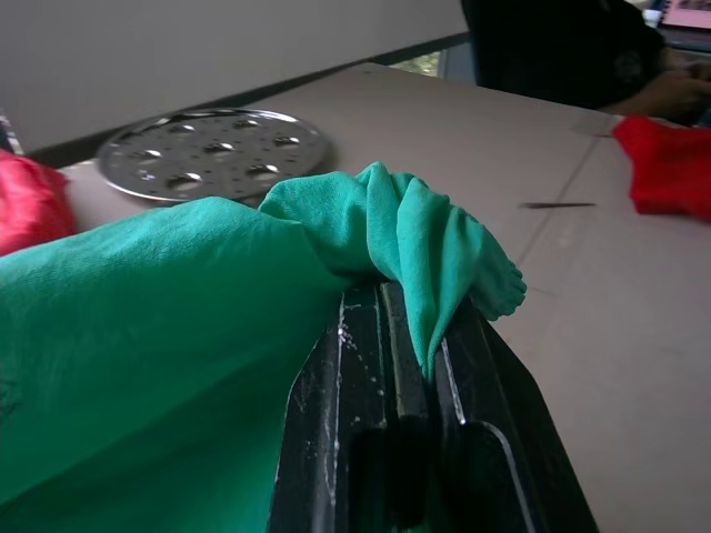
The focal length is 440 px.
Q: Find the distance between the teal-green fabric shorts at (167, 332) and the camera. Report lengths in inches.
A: 3.4 inches
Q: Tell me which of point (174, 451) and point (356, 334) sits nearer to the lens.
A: point (356, 334)
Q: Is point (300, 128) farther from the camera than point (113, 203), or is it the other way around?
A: point (300, 128)
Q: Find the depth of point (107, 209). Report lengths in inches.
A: 13.9 inches
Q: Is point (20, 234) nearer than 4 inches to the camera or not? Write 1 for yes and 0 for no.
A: 0
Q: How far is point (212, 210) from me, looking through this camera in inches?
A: 3.6 inches
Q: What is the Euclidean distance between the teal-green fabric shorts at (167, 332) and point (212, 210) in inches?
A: 1.0 inches
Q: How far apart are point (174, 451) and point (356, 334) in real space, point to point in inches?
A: 2.2 inches
